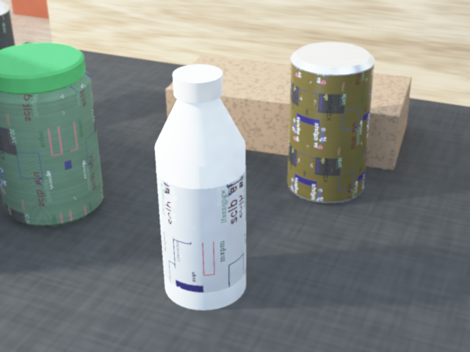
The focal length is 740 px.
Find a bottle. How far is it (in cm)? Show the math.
Pixel: (202, 194)
Edges: (198, 64), (203, 309)
Apparent span = sqrt((203 - 198)^2 + (309 - 64)^2) = 245 px
True span: about 16.6 cm
Depth = focal length * true span / apparent span = 740 * 16.6 / 245 = 50.1 cm
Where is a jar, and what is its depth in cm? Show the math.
Pixel: (48, 136)
Edges: (35, 43), (56, 226)
Apparent span = sqrt((56 - 35)^2 + (226 - 43)^2) = 184 px
True span: about 14.6 cm
Depth = focal length * true span / apparent span = 740 * 14.6 / 184 = 58.7 cm
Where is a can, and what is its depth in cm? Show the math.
Pixel: (329, 121)
Edges: (325, 204), (333, 43)
Apparent span = sqrt((333 - 325)^2 + (204 - 43)^2) = 161 px
True span: about 13.3 cm
Depth = focal length * true span / apparent span = 740 * 13.3 / 161 = 61.1 cm
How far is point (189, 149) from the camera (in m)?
0.45
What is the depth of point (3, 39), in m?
0.68
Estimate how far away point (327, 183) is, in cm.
61.0
